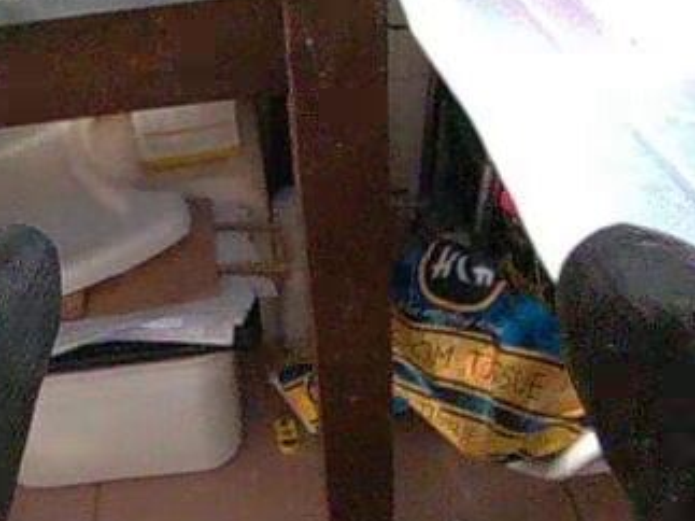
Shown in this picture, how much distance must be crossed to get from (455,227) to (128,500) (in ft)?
1.66

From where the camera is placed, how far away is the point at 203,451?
1042 mm

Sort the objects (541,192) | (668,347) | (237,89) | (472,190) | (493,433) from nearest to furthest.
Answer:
(668,347) → (541,192) → (237,89) → (493,433) → (472,190)

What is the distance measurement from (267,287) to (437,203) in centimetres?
35.3

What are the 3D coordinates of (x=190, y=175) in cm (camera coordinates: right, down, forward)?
(-19.3, -10.5, 106.0)

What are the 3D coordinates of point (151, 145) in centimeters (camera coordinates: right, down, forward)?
(-24.6, -14.5, 108.2)

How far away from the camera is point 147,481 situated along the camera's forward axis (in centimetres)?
106.0

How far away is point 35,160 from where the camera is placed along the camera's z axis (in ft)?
3.59

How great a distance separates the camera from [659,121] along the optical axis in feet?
0.97

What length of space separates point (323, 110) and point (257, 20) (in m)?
0.07

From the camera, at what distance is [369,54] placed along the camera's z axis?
1.724ft

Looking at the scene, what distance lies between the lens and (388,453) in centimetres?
79.1

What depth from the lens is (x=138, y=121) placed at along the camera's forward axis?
108.1 centimetres

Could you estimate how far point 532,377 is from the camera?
2.895 ft

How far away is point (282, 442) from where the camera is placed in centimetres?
109.2

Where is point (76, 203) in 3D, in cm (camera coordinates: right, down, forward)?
(-32.3, -6.8, 101.8)

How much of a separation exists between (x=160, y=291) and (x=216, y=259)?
75 mm

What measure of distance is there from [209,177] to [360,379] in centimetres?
43.0

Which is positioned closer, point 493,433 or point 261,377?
point 493,433

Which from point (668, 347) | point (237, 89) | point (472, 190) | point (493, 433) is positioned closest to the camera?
point (668, 347)

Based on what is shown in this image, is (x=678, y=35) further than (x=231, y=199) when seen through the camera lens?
No

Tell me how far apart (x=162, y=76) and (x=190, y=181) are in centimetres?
53.3
